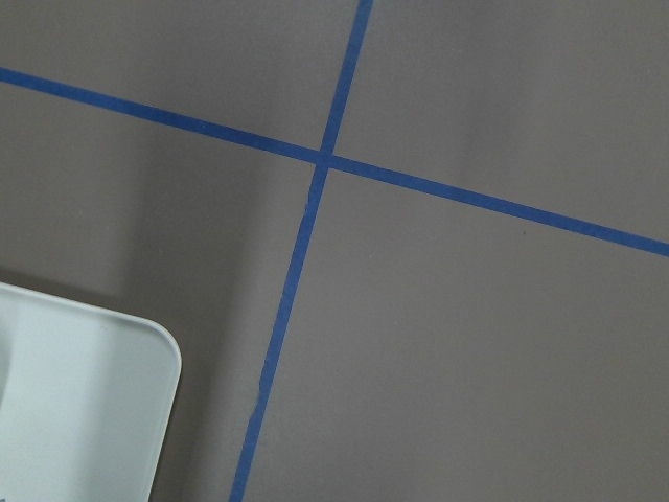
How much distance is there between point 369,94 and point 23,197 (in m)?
0.271

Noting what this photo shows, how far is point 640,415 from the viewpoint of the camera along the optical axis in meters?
0.387

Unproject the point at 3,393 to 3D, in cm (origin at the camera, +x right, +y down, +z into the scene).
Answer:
(-25.3, 11.0, 36.6)

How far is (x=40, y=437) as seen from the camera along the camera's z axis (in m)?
0.370

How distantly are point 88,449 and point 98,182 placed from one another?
205 mm

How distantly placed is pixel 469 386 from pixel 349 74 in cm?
25.9

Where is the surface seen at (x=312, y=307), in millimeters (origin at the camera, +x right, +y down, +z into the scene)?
(-18, 45, 373)

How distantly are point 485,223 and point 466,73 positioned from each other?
11.4 centimetres

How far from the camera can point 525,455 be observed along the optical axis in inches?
15.21

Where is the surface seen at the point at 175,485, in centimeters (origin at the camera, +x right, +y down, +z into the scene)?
(-12.5, 18.6, 37.8)

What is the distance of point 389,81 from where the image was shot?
36.3 centimetres

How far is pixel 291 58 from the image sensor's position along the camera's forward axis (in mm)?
360

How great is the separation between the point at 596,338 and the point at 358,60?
286 millimetres

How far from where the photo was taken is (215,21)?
35.6 centimetres

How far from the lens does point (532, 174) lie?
1.218ft

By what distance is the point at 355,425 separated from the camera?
38.0cm

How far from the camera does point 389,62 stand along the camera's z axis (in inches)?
14.26

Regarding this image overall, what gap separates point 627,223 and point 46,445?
0.483 m
